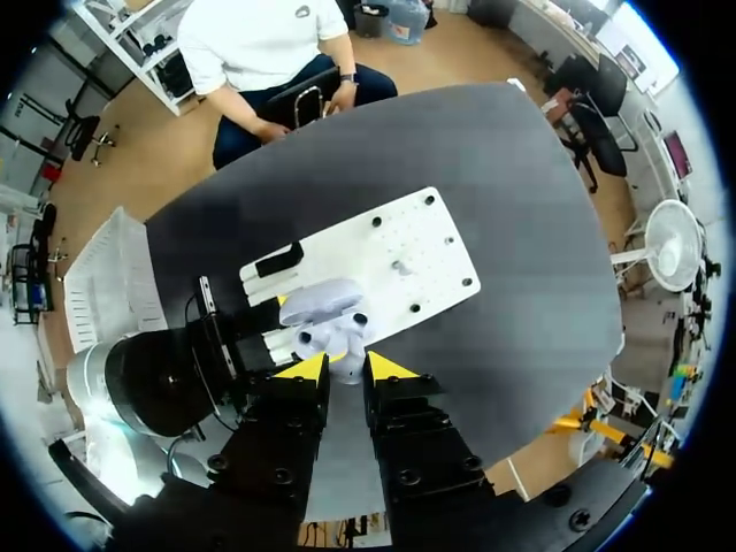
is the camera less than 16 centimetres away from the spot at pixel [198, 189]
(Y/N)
N
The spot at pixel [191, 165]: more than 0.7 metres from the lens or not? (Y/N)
Y
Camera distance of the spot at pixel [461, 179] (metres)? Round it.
0.32 metres
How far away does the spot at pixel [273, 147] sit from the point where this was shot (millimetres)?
337 millimetres
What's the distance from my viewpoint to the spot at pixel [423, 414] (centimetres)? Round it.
7 centimetres
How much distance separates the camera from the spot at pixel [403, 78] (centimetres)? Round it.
116 centimetres
